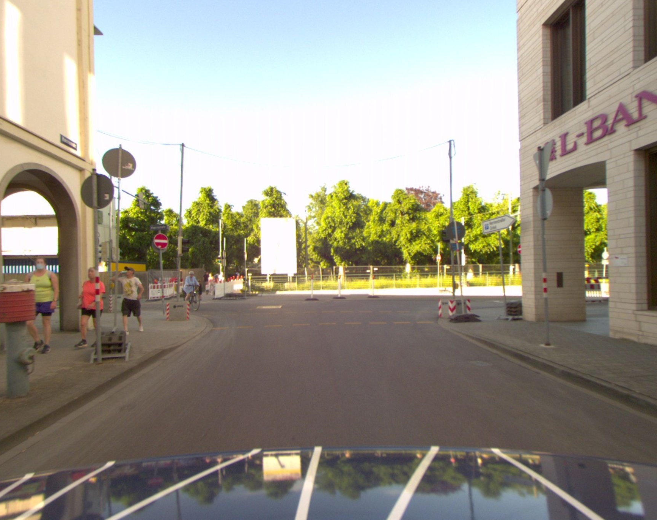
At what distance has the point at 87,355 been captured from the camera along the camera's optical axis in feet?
21.6

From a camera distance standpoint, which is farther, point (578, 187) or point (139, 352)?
point (578, 187)

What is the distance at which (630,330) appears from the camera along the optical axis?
22.0 ft

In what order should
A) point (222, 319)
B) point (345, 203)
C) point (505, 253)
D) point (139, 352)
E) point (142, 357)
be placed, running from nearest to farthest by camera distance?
point (142, 357), point (139, 352), point (222, 319), point (345, 203), point (505, 253)

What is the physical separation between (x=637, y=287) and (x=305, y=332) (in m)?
7.08

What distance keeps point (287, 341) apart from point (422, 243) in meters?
27.8

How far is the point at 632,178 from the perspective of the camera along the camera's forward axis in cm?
673

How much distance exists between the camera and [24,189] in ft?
28.3

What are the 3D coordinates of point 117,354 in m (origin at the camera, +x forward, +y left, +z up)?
(5.84, 3.68, -1.65)

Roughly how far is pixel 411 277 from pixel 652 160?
2940cm

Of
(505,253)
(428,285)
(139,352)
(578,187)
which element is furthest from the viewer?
(505,253)

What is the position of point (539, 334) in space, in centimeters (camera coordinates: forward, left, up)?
(850, -514, -181)

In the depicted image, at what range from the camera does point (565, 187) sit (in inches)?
368

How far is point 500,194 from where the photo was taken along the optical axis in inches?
2464

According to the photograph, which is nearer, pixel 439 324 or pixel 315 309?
pixel 439 324

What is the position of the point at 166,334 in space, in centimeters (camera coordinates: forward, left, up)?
(943, 452, -206)

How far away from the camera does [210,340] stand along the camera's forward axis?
8639 millimetres

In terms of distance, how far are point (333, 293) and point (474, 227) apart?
17.9 metres

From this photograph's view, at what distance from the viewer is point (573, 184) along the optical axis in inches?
357

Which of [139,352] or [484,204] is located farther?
[484,204]

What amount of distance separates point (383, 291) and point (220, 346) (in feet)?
70.6

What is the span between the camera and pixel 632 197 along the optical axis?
671 cm

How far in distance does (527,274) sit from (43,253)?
29114mm
